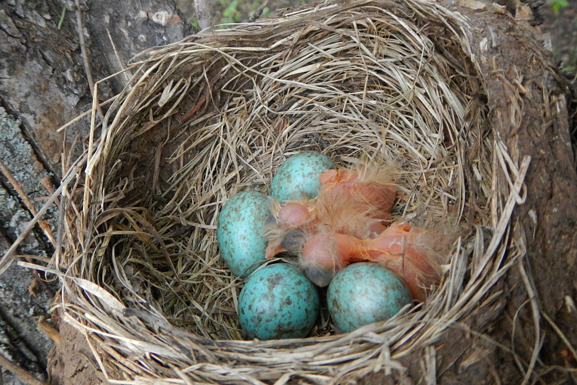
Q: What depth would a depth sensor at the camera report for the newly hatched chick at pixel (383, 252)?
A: 6.9 inches
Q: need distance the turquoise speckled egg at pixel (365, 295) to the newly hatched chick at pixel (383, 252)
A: 0.9 inches
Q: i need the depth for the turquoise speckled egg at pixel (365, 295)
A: 6.3 inches
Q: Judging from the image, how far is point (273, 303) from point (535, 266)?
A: 3.1 inches
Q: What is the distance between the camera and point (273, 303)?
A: 6.6 inches
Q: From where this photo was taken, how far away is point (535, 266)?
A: 5.6 inches
